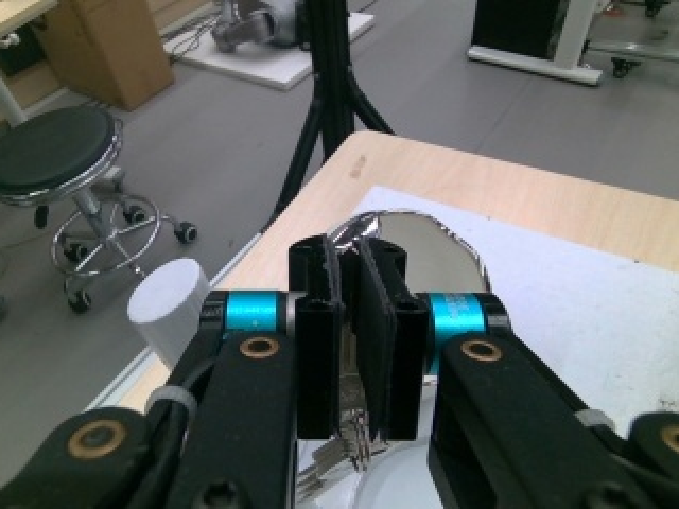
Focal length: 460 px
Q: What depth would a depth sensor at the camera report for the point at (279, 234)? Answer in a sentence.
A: I'd say 50.3 cm.
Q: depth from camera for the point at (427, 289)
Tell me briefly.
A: Roughly 34.8 cm.
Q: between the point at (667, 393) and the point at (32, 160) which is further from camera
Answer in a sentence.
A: The point at (32, 160) sits farther back.
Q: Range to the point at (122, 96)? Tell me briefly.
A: Close to 192.2 cm.
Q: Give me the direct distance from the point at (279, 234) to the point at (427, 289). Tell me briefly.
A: Roughly 20.9 cm in a straight line.
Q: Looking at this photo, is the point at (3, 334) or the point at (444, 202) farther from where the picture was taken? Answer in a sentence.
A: The point at (3, 334) is the farther one.
